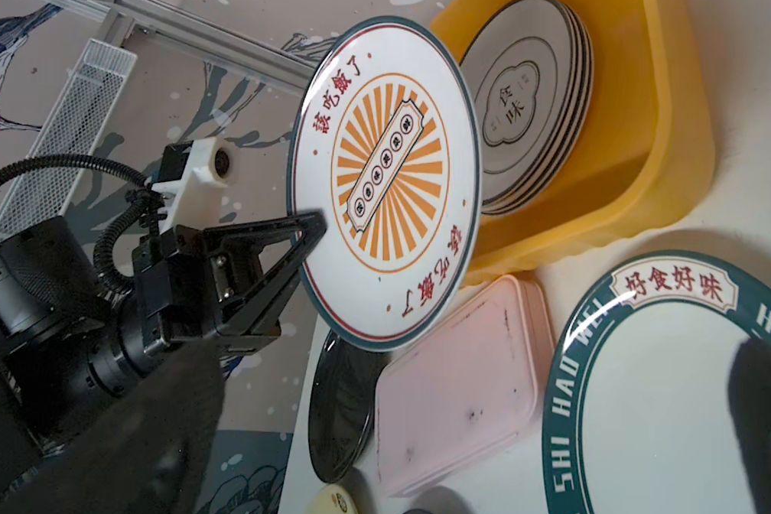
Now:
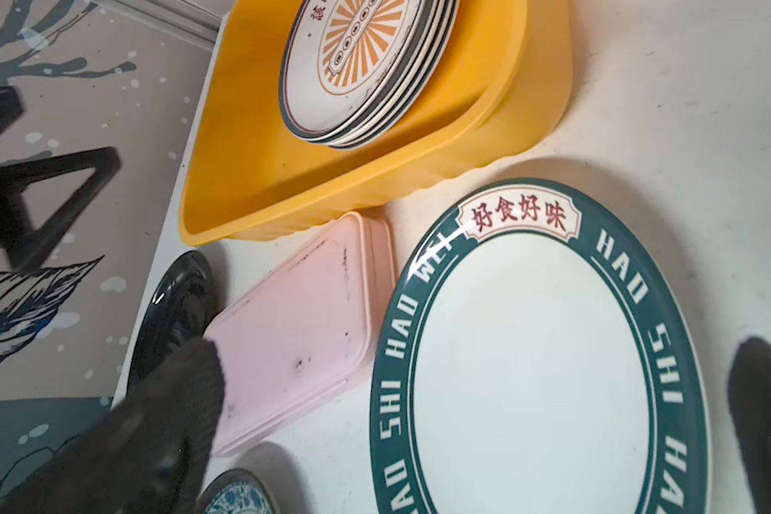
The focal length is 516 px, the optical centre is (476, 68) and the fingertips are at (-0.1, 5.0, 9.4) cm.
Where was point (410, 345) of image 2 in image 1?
[575, 404]
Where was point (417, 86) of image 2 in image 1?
[561, 157]
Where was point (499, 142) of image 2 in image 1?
[649, 216]
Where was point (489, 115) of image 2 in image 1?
[645, 197]
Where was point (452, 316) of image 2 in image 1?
[612, 378]
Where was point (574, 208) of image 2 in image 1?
[729, 281]
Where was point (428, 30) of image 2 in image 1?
[568, 106]
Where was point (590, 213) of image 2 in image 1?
[747, 286]
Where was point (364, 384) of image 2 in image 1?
[533, 438]
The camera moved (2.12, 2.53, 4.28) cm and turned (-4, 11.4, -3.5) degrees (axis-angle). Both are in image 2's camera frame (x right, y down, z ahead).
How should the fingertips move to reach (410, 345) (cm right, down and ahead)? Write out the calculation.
Same point in image 1: (575, 404)
Lens distortion: small
Corrected for the turn = (575, 404) rotated by (4, -11.4, 3.5) degrees = (451, 353)
Parallax in x = 451 - 410 = 41 px
Pixels from centre = 451 - 476 = -25 px
Depth = (focal length · move right - pixels from centre · move ahead) / parallax = (516 · 2.12 - (-25) · 4.28) / 41 = (1093.92 - (-107)) / 41 = 1200.92 / 41 = 29.3 cm
Right of the camera ≈ -3.8 cm
Down from the camera ≈ 14.7 cm
Offset = (right, down, depth) - fingertips = (-3.8, 14.7, 29.3) - (-0.1, 5.0, 9.4) = (-3.7, 9.7, 19.9) cm
Between the fingers? no
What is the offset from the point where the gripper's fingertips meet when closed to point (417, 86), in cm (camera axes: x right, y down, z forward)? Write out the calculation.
Same point in image 1: (561, 157)
Lens distortion: small, but non-square pixels can throw off triangulation
Depth by eye ≈ 33.7 cm
Right of the camera = (x - centre x) · depth / focal length = (417 - 476) · 33.7 / 516 = -3.9 cm
Down from the camera = (y - centre y) · depth / focal length = (86 - 68) · 33.7 / 516 = 1.2 cm
Offset = (right, down, depth) - fingertips = (-3.9, 1.2, 33.7) - (-0.1, 5.0, 9.4) = (-3.8, -3.8, 24.3) cm
Between the fingers? no
